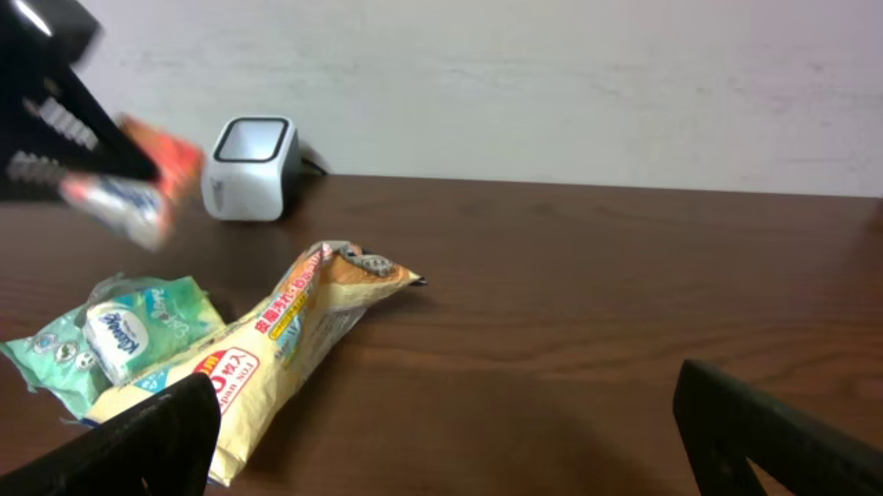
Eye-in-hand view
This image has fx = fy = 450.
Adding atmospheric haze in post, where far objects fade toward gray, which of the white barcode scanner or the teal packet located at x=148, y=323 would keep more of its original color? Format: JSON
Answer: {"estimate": "the teal packet"}
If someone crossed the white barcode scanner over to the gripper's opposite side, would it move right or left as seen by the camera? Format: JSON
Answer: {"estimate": "right"}
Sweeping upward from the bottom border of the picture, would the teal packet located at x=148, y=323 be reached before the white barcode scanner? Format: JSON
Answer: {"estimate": "yes"}
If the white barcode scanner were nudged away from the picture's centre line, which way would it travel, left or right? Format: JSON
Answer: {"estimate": "left"}
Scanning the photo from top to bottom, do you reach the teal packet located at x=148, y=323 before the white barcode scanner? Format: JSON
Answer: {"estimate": "no"}
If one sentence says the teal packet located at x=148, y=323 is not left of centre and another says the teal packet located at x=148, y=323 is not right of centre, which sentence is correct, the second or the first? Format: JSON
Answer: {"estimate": "the second"}
